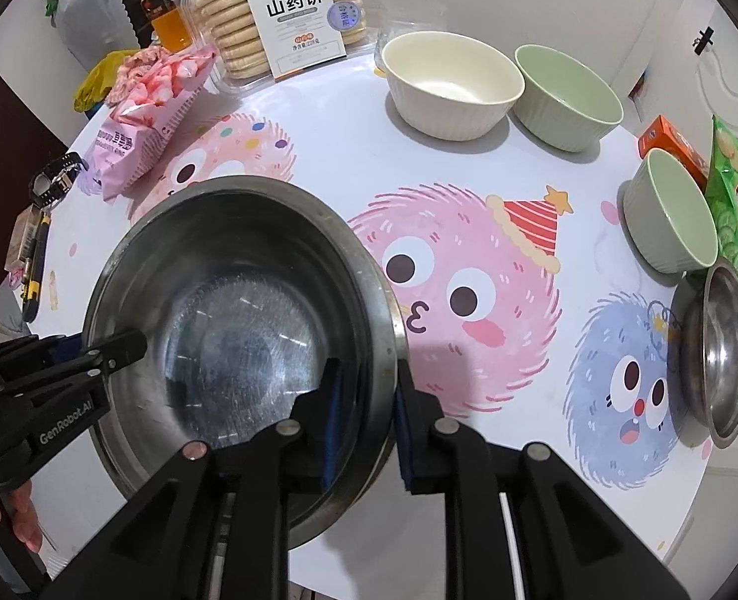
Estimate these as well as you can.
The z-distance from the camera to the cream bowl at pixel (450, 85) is 24.4 cm.
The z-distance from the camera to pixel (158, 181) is 22.6 cm.
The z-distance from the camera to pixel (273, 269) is 16.5 cm.
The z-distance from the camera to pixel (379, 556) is 14.8 cm.
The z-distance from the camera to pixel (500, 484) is 6.6 cm.
